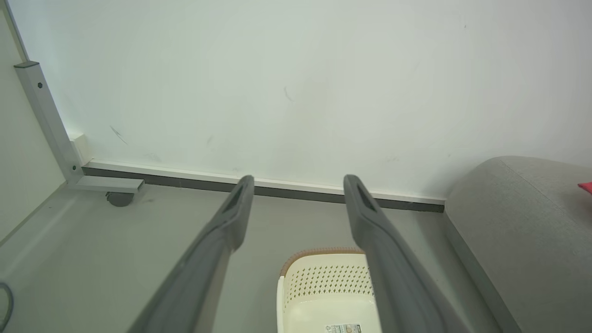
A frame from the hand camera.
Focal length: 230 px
Q: If I'm looking through this camera, how far away is point (516, 238), in metres?
A: 0.472
Q: Estimate how far from the lens point (392, 119) is. In metres, please.
A: 0.639
Q: Distance of point (155, 25) relative to point (219, 114), in metres?
A: 0.238
Q: How much further from the lens than point (58, 278) is point (539, 68), in metres?
A: 0.112
Q: Give the 3D distance separating point (516, 238) and point (117, 229). In metres, please.
A: 0.956
Q: Depth of point (155, 25) from the viewer, in metres?
A: 0.491
